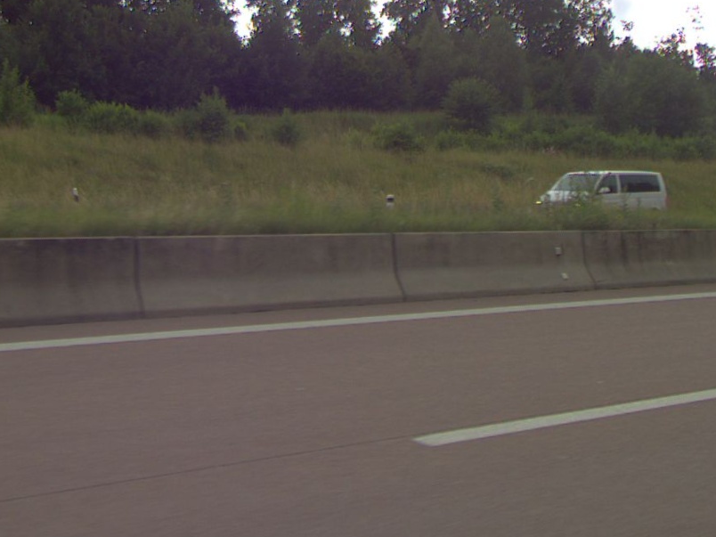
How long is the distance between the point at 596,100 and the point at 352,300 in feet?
235

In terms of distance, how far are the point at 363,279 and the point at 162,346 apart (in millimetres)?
3932

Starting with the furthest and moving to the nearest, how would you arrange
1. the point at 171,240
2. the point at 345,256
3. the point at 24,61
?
the point at 24,61 > the point at 345,256 > the point at 171,240

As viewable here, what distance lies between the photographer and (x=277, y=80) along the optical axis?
66.3 metres

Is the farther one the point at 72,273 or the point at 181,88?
the point at 181,88

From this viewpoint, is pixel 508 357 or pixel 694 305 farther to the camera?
pixel 694 305

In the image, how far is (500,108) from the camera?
7329 cm

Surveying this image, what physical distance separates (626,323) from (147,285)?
4.99 m

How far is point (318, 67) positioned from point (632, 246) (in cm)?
5841

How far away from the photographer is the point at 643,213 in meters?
14.8

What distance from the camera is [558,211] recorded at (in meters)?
13.5

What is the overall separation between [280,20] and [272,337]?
202 feet

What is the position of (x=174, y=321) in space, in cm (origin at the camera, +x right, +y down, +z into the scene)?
(-182, 51, 859)

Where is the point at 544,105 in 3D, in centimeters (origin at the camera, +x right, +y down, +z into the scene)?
(1430, -1226, 7016)

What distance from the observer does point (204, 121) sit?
1687 inches

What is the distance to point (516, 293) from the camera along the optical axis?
11.5m

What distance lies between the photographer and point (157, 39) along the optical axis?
61912 millimetres

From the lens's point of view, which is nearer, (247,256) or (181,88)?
(247,256)

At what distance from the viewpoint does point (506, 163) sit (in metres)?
49.6

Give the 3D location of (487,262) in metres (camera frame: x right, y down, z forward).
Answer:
(1.69, -0.10, 12.22)

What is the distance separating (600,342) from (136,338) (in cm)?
421

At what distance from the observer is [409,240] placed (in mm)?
11480

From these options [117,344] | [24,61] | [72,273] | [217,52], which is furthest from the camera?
[217,52]
